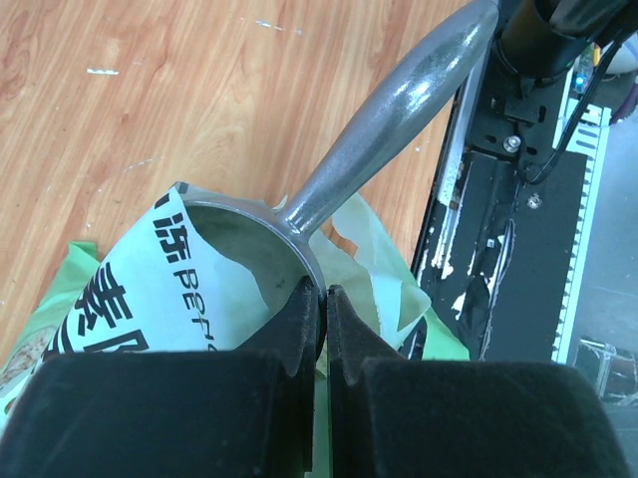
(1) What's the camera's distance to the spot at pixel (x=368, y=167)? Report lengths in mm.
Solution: 123 mm
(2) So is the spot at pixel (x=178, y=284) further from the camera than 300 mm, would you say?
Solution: nope
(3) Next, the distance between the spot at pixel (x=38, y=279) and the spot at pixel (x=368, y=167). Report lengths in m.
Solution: 0.299 m
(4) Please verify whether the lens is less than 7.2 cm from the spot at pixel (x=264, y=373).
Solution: yep
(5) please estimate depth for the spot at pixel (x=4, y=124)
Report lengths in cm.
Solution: 31.7 cm
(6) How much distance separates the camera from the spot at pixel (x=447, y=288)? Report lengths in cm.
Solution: 30.9 cm
